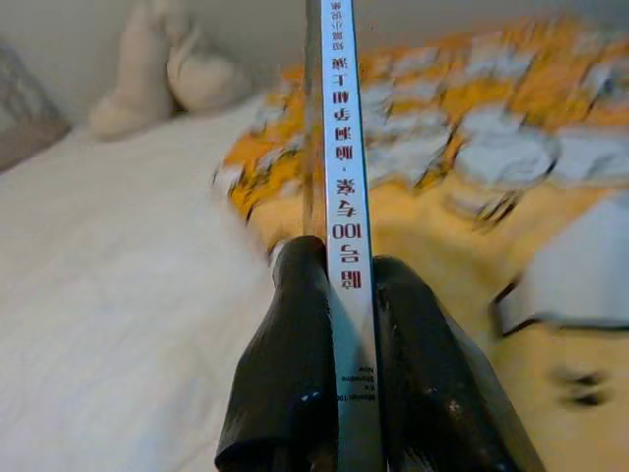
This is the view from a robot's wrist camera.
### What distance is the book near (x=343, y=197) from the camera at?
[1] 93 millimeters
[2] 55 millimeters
1

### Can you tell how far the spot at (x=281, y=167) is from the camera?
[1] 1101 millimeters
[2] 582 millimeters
2

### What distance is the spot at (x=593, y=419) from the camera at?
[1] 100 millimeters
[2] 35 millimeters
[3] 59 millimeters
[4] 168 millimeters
4

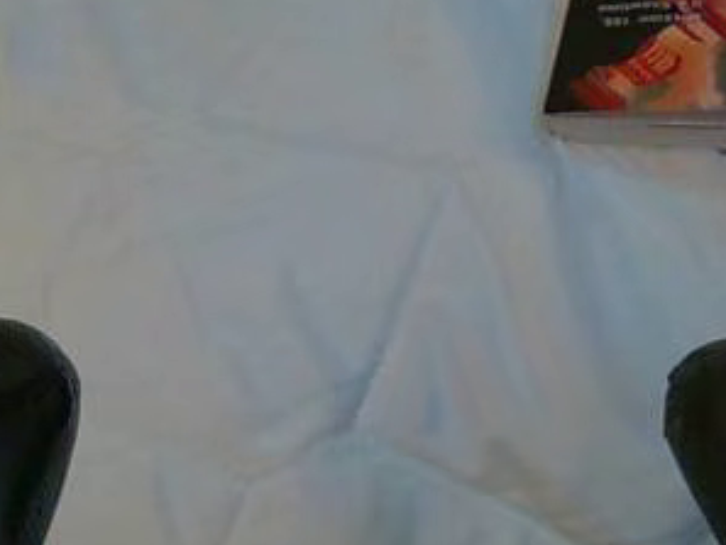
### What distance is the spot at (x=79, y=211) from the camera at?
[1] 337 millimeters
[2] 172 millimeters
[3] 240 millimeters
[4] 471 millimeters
1

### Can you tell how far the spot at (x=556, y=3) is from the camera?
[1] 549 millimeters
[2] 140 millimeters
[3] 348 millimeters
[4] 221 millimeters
3

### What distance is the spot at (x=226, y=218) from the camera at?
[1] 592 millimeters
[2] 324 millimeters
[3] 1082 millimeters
2

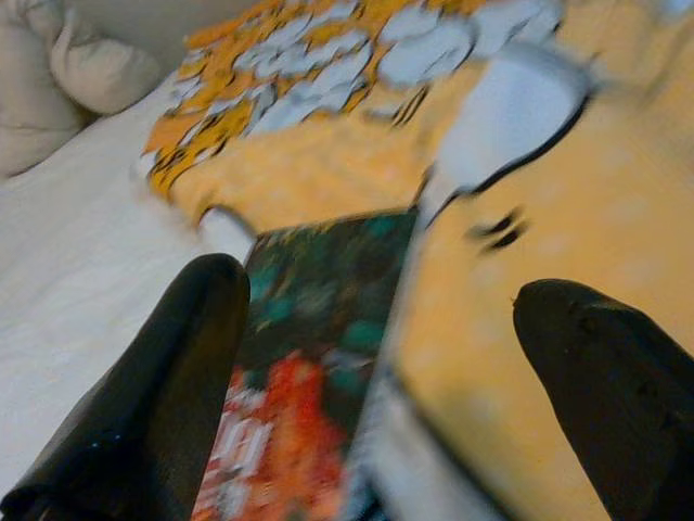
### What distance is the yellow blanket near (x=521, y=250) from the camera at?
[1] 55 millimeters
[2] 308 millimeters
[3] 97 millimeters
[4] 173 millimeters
4

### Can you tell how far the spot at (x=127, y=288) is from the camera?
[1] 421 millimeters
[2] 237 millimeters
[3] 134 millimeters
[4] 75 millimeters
1

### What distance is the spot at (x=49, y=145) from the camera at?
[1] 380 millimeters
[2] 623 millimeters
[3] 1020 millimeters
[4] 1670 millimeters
3

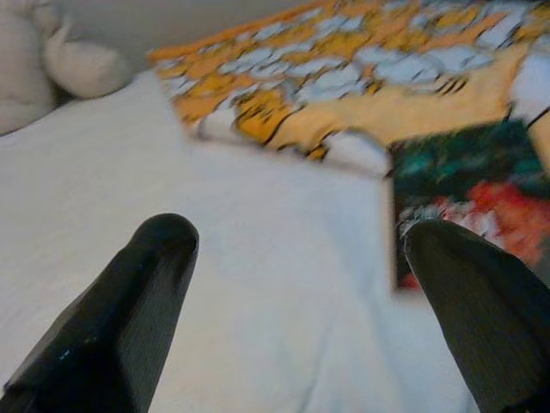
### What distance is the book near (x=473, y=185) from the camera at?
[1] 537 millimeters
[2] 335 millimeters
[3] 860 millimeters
2

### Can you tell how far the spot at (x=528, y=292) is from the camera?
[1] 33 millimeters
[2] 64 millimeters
2

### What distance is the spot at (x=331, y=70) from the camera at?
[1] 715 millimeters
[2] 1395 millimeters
1

